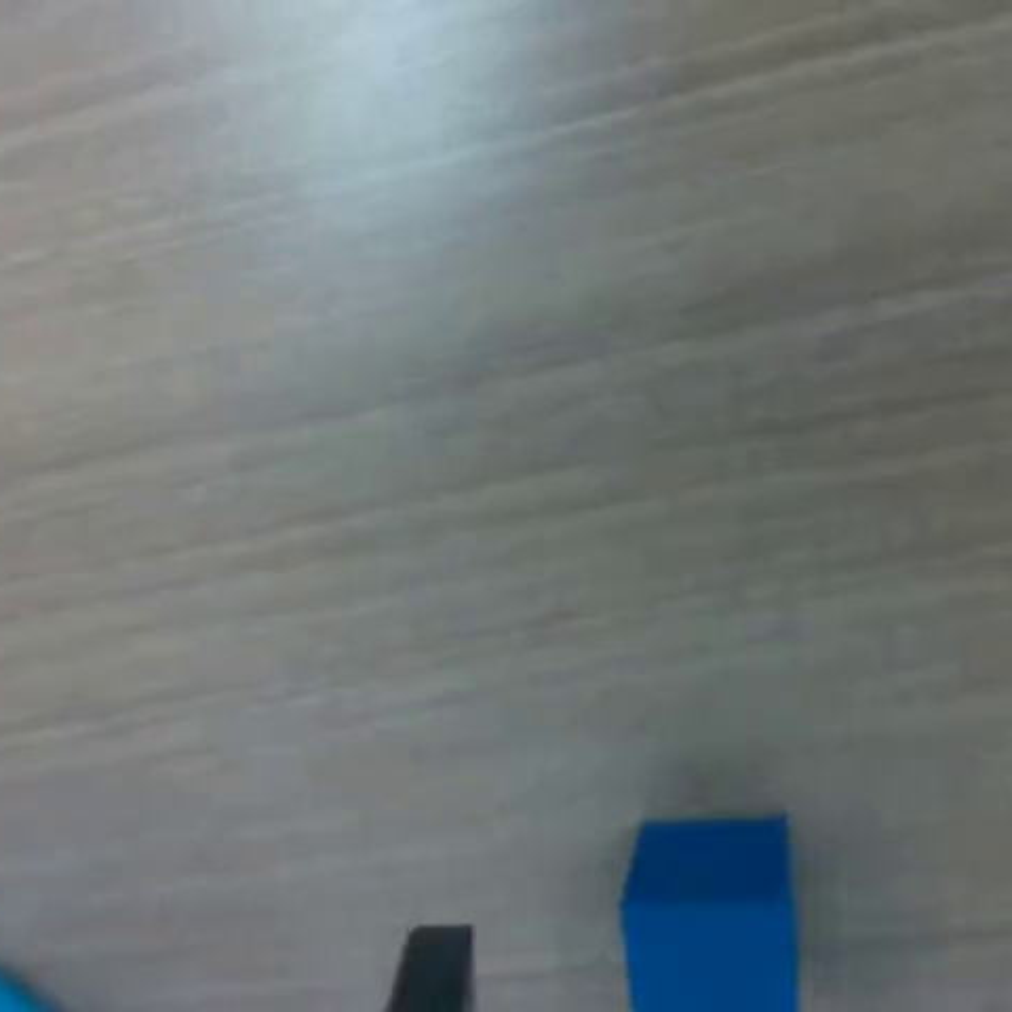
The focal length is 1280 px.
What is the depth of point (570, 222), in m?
0.205
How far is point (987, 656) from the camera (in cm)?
20.9
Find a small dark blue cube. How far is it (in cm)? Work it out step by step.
Pixel: (711, 922)
Edges: (625, 922), (793, 913)
Apparent size = √((793 − 625)² + (922 − 913)²) = 168 px
True size ≈ 2.5 cm
Distance from the camera = focal length × true size / apparent size = 1280 × 2.5 / 168 = 19.0 cm
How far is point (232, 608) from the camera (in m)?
0.228
